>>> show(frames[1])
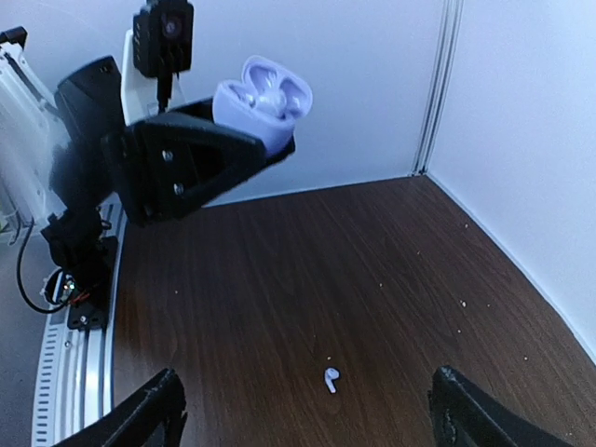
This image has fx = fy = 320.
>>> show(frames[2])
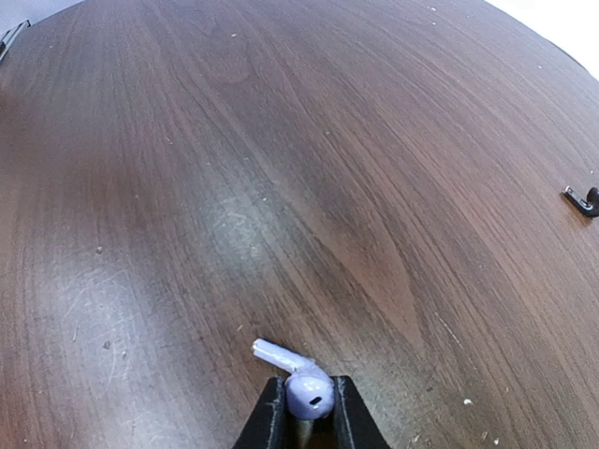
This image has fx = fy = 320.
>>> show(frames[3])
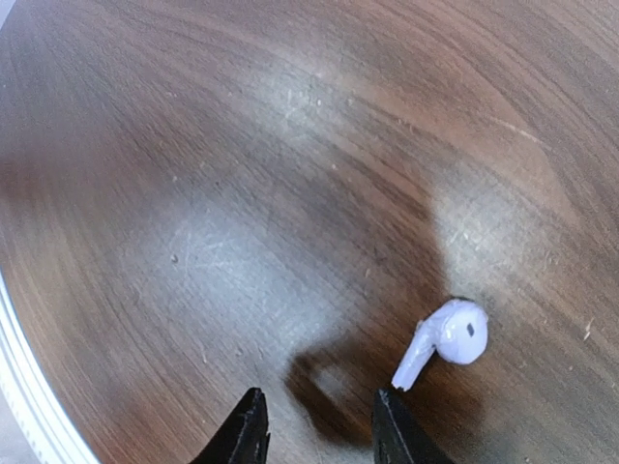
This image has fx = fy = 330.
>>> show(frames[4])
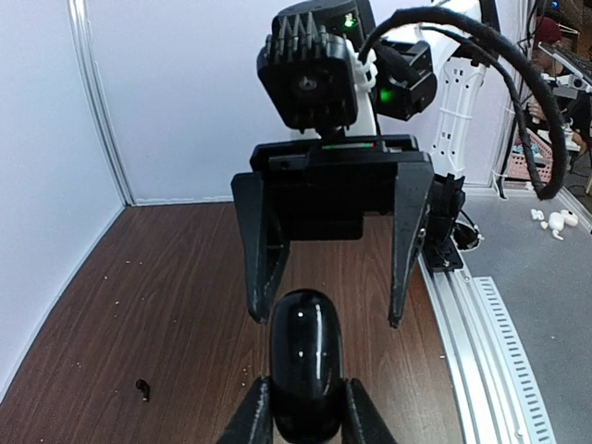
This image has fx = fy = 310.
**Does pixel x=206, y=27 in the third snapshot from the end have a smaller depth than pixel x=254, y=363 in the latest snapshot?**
Yes.

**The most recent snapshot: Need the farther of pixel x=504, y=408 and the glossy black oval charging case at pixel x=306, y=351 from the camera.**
Pixel x=504, y=408.

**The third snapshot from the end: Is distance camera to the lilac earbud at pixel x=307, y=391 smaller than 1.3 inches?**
No.

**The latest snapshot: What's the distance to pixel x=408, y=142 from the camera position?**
About 6.4 inches.

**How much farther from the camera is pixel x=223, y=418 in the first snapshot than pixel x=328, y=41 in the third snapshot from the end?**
3.5 inches.

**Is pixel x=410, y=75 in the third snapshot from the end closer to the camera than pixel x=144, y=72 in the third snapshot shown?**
No.

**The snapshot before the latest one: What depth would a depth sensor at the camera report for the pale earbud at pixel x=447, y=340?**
About 3.2 inches.

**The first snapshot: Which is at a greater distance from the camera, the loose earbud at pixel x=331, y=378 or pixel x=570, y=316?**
Pixel x=570, y=316.

